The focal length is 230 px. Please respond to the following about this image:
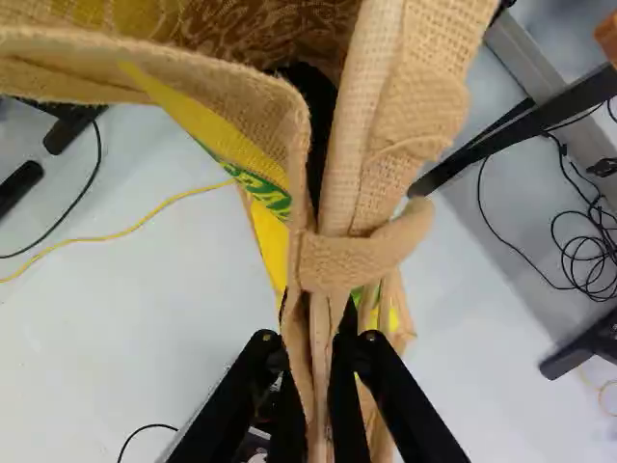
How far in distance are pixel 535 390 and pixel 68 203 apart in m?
2.043

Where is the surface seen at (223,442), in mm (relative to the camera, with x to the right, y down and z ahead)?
(-35, 75, 85)

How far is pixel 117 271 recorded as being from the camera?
0.931 metres

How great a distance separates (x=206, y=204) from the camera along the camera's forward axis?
2.993ft

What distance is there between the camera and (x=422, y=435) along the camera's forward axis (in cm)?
8.2

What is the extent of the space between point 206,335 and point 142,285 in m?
0.331

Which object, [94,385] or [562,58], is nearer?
[562,58]

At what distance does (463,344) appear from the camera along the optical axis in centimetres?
90.1

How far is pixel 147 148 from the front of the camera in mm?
912

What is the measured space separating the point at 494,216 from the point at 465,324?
434mm

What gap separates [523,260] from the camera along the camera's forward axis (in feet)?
2.904

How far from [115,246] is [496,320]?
155.0 cm

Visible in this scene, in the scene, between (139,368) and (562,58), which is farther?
(139,368)

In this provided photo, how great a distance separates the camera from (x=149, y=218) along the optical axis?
92.1 centimetres

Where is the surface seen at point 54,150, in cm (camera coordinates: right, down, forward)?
(-107.4, -36.7, 90.4)

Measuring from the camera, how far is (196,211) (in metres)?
0.914

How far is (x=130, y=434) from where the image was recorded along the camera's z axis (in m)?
0.944

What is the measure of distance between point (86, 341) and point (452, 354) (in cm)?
150.7

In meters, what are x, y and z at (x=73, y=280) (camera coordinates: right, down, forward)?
(-1.017, 0.164, 0.938)

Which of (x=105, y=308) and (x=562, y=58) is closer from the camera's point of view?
(x=562, y=58)

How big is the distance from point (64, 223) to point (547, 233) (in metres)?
1.945
